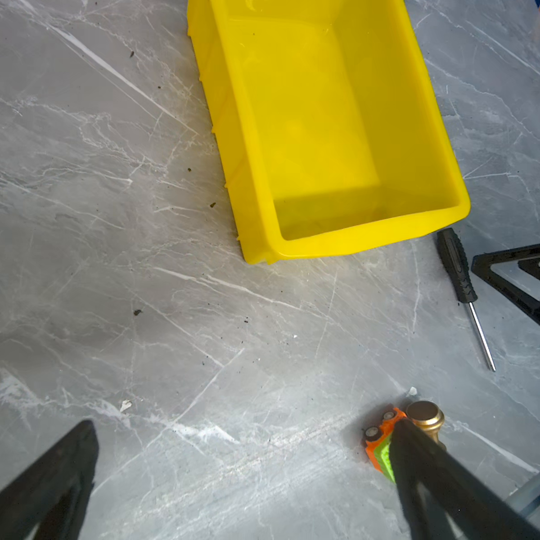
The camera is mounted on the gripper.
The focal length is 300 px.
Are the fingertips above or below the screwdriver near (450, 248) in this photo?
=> below
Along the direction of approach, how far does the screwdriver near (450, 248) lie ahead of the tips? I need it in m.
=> 0.220
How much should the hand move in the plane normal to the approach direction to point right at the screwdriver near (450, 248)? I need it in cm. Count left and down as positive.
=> (-20.3, 3.6)
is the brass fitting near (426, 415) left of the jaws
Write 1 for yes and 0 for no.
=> 0
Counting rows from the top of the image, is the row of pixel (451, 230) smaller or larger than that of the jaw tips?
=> smaller
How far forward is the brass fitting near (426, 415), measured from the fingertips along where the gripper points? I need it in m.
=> 0.109
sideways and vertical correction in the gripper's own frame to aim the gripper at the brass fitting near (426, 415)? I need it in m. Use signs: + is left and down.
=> (-0.146, 0.129)
